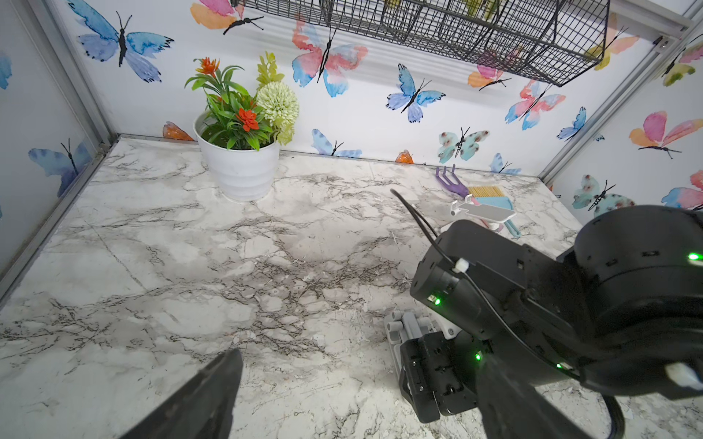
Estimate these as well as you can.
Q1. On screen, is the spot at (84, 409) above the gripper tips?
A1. No.

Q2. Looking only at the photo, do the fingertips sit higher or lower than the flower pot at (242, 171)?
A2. The fingertips are lower in the photo.

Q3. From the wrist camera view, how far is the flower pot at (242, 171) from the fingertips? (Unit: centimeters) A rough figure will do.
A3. Distance is 37 cm.

